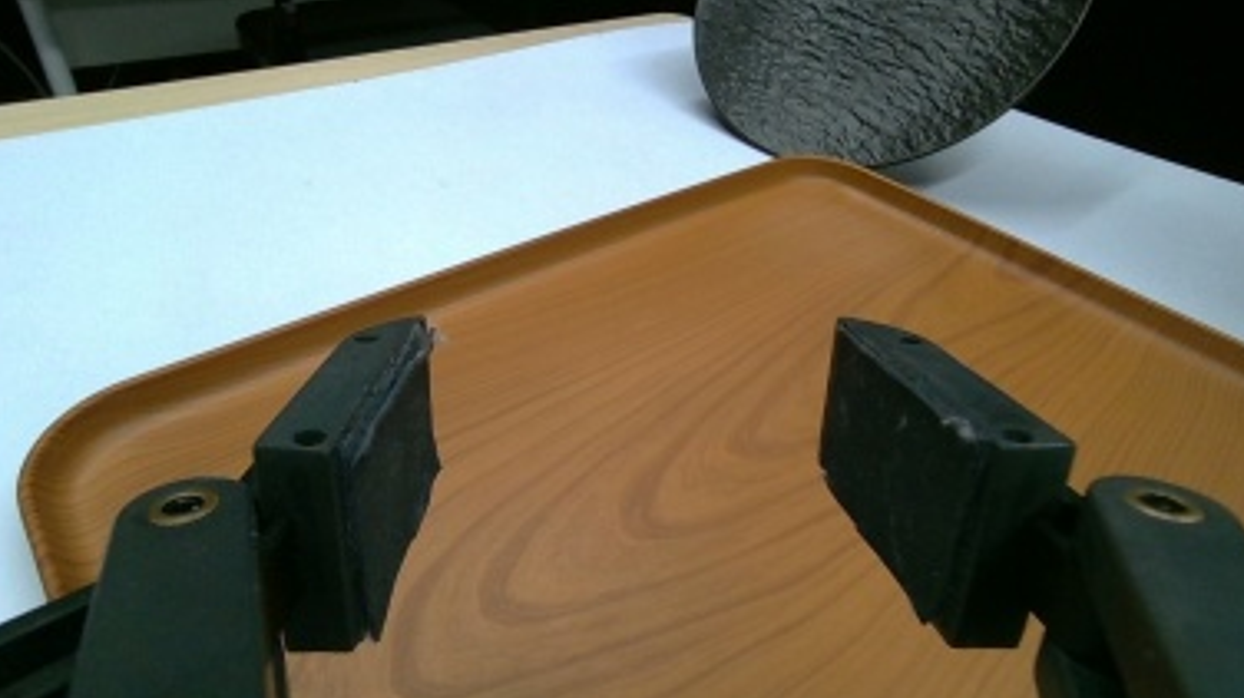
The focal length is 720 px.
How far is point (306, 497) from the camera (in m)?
0.07
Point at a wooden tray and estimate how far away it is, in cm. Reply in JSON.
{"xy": [650, 616], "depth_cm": 17.9}
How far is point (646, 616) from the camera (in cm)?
17.9
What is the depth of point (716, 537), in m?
0.20
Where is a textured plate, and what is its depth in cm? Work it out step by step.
Pixel: (861, 67)
Endpoints: (699, 69), (1047, 69)
Apparent size = 1047 - 699 = 348 px
True size ≈ 18.5 cm
Depth = focal length · true size / apparent size = 720 · 18.5 / 348 = 38.3 cm
